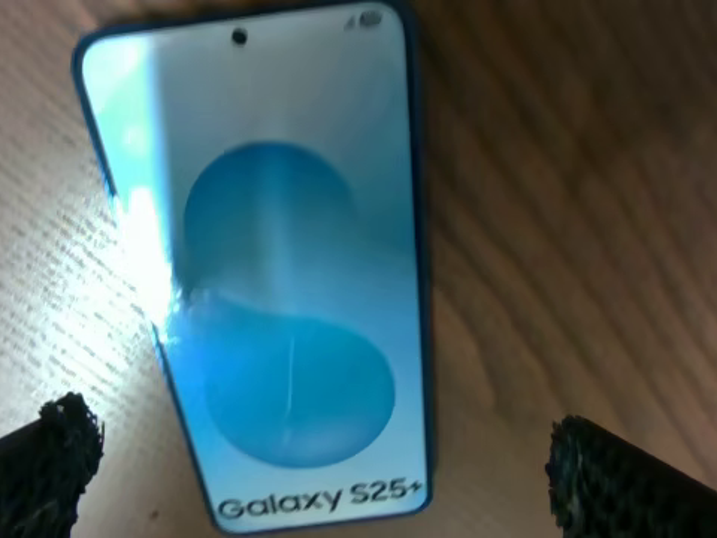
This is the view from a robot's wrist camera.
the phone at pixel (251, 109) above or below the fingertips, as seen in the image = above
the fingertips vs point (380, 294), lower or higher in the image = lower
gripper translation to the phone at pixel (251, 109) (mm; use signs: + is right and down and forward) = [-16, -56, 48]
